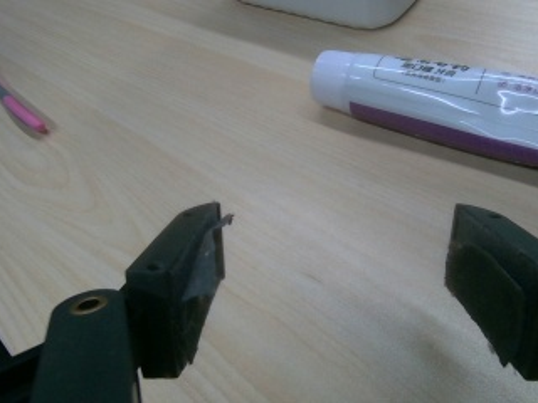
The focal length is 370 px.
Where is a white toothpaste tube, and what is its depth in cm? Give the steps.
Pixel: (513, 118)
Opposite edges: (481, 153), (496, 72)
Apparent span = √((496 − 481)² + (153 − 72)²) = 82 px
Real span ≈ 3.3 cm
Depth = focal length × real span ÷ apparent span = 370 × 3.3 ÷ 82 = 14.9 cm
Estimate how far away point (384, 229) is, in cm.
15.3
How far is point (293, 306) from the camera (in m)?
0.141
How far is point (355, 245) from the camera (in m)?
0.151
